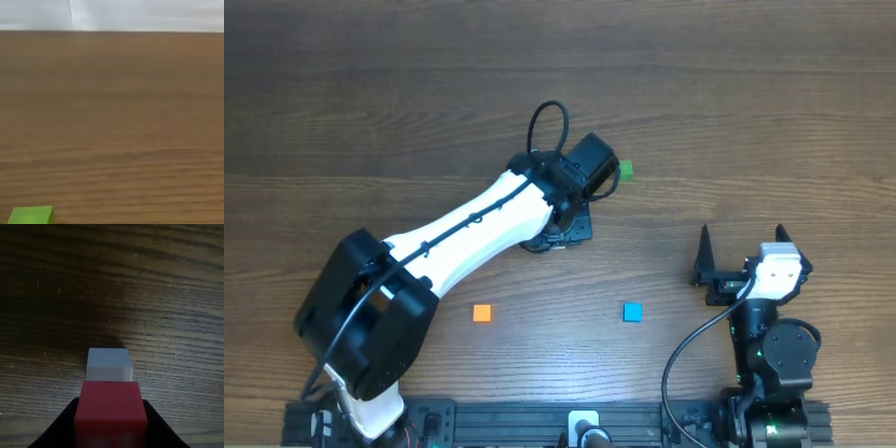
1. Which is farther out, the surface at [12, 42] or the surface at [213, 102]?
surface at [12, 42]
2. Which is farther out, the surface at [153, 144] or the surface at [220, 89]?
surface at [220, 89]
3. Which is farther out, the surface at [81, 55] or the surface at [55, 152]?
surface at [81, 55]
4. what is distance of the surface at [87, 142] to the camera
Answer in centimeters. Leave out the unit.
44.3
